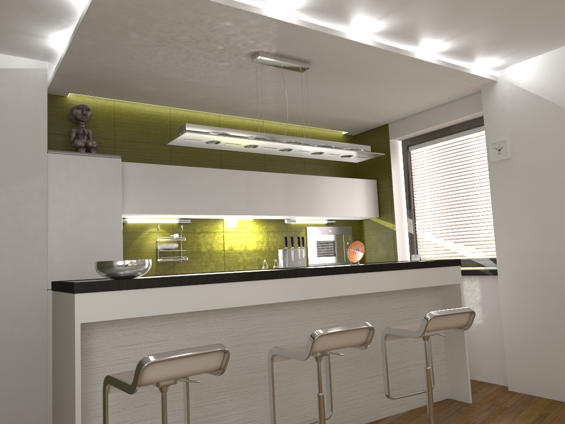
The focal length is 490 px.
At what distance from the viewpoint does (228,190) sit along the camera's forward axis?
14.9 feet

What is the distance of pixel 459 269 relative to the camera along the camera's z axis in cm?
397

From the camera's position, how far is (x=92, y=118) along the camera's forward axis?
4.26 meters

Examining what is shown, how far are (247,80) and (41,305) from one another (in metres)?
2.31

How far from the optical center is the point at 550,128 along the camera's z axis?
391 centimetres

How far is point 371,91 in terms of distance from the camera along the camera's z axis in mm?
4403

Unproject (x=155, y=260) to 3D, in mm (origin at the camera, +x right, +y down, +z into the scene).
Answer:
(-1151, 437, 4430)

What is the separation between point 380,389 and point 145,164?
8.53ft

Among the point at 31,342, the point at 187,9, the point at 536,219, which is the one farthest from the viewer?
the point at 536,219

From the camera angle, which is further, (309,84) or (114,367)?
(309,84)

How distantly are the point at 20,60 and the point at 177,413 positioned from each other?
2713mm

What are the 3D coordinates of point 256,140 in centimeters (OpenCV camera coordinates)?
(-17, -47, 323)

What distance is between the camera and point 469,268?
13.2 meters

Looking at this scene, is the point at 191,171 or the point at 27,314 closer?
the point at 27,314

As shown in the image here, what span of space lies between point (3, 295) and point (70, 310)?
1268 millimetres

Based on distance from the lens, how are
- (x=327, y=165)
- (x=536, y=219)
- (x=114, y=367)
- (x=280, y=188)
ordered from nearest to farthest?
(x=114, y=367) → (x=536, y=219) → (x=280, y=188) → (x=327, y=165)

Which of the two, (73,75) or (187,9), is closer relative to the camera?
(187,9)

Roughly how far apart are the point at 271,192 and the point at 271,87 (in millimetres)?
1077

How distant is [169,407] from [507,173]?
3278 millimetres

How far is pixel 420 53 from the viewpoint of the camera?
3.83 metres

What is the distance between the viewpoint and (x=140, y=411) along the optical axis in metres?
2.65

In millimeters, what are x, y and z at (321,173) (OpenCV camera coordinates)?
(454, -447, 5628)

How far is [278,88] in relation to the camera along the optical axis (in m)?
4.22
